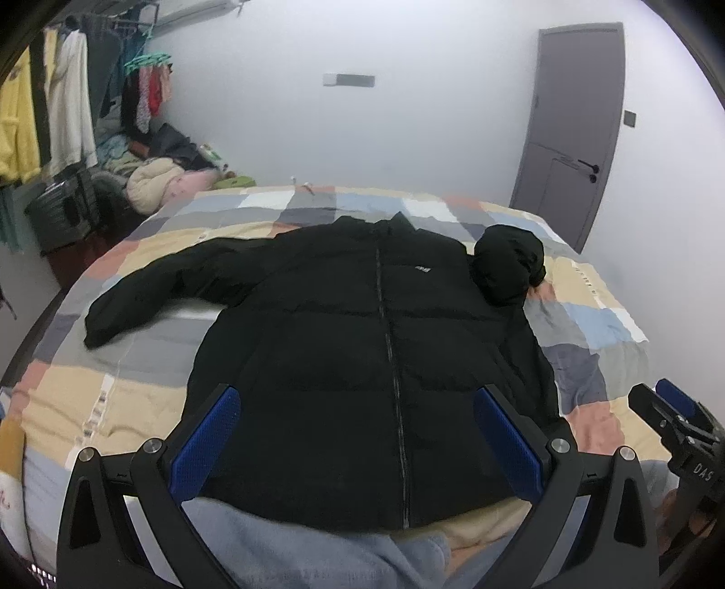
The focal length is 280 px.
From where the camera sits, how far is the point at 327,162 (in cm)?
184.3

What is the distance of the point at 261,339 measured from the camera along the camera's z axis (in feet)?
1.38

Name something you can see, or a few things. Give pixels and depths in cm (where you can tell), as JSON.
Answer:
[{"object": "black puffer jacket", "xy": [363, 326], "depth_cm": 45.5}, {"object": "grey door", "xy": [576, 136]}, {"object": "dark suitcase", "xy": [64, 213]}, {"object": "checked quilt", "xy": [589, 317], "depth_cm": 57.1}]

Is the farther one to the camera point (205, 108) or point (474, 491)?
point (205, 108)

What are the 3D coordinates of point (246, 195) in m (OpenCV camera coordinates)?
(-0.439, -0.431, 0.978)

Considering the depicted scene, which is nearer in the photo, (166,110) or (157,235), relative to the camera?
(157,235)

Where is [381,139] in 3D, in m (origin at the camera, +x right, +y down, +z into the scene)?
(0.169, -1.183, 1.735)

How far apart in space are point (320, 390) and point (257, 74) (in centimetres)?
207.4

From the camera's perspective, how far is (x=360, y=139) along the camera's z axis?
1.74 m

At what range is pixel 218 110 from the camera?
1.47 m

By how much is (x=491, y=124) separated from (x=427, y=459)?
88.13 inches

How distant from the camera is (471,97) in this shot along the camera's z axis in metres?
1.48

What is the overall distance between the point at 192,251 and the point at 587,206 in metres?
1.88

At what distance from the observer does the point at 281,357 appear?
0.39 metres

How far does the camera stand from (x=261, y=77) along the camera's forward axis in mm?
1360

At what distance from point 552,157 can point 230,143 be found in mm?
2314

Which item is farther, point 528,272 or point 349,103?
point 349,103

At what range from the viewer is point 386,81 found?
56.95 inches
